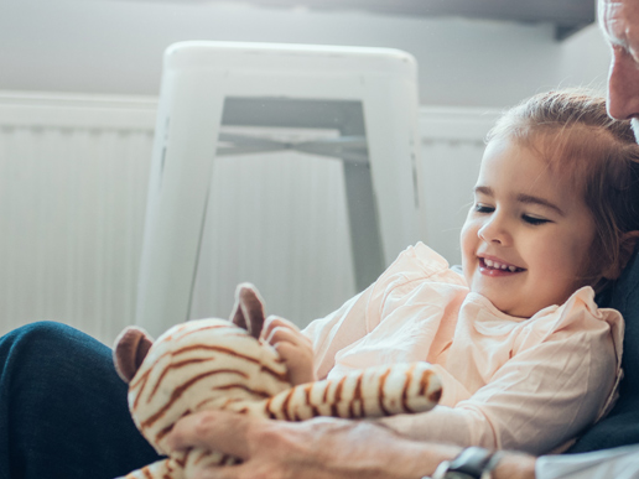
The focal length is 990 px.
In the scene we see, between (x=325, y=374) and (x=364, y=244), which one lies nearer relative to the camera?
(x=325, y=374)

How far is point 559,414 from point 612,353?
102mm

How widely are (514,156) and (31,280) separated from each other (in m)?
1.17

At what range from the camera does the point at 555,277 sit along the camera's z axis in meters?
0.96

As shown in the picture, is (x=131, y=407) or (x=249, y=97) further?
(x=249, y=97)

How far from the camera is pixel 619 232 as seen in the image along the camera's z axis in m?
1.02

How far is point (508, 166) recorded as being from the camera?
0.99 meters

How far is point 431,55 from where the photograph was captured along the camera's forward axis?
7.01 feet

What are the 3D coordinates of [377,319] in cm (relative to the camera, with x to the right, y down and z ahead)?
(6, 9, 110)

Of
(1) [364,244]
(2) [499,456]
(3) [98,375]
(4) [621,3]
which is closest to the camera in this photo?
(2) [499,456]

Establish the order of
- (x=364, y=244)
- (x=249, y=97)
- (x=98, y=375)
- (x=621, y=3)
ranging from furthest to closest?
(x=364, y=244) > (x=249, y=97) > (x=98, y=375) > (x=621, y=3)

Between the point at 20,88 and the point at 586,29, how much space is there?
118 centimetres

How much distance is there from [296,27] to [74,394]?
126 centimetres

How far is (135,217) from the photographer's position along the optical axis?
1.92 m

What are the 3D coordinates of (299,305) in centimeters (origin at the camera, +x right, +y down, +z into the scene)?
(-4, 13, 196)

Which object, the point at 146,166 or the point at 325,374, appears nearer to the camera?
the point at 325,374

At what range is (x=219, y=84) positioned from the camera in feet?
4.98

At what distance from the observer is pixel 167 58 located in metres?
1.55

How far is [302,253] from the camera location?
6.43 feet

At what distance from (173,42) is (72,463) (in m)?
1.26

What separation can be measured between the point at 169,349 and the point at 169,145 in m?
0.84

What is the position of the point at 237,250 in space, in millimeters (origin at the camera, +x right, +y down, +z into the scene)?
(-155, 22, 1947)

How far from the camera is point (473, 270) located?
1.03m
